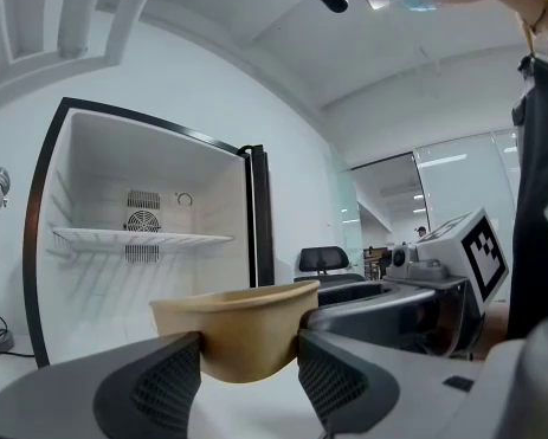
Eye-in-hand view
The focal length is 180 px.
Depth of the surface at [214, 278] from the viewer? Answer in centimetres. 44.7 centimetres
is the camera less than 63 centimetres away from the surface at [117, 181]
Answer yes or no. Yes
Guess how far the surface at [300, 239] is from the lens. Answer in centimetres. 125.8 centimetres
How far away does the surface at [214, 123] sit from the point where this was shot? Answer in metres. 0.858 metres
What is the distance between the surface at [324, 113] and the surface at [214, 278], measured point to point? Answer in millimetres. 3193 millimetres
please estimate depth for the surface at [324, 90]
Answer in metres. 2.413 metres
